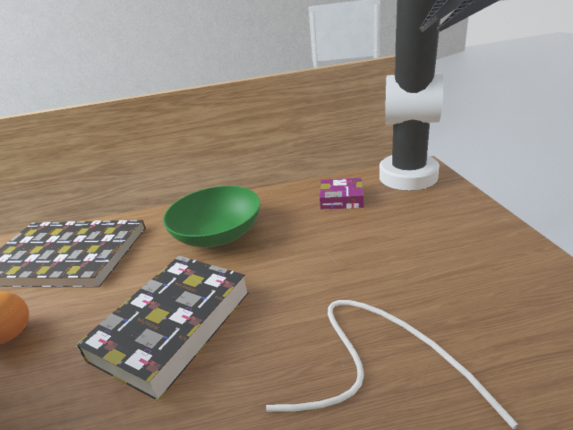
1. Of the box seen at (341, 193) and the book seen at (164, 325), which has the smaller depth?
the book
2. Work out how far the spot at pixel (89, 194) is from the camera's viewpoint. Use inches. No need to be exact.
~38 inches
3. Give the 3D distance separating the box seen at (341, 193) and the spot at pixel (362, 327). Use inches. No need to be exact.
~12 inches
4. How far is the spot at pixel (422, 206) from where the picture was taken, in inches? No need to be exact.
~28 inches
5. Compared with the spot at pixel (414, 143), is the spot at pixel (158, 337) farther from the camera? (yes/no)
no
6. Let me know the depth of the spot at pixel (25, 267). Use inches. No need to be exact.
~26 inches
7. What's the depth of the spot at pixel (389, 175) in this frame, in inches? No need to be exact.
~30 inches
8. how about the spot at pixel (362, 327), is it farther than 50 inches from the camera
(yes/no)
no
